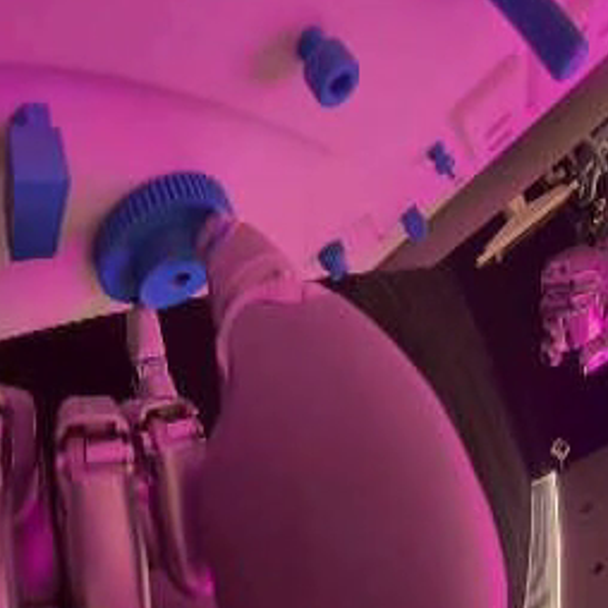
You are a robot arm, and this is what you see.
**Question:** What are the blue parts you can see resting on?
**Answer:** A pale, pink-lit surface

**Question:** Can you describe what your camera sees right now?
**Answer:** My robotic fingers are at a blue toothed wheel by the edge of a pale surface lit in pink. Several other blue parts of different shapes are spread over the surface. The area beyond it is dark, with some machinery off to the right.

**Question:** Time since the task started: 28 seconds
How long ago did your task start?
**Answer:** 28 seconds ago

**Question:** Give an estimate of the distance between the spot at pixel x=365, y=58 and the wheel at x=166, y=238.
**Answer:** They're about 85 millimeters apart.

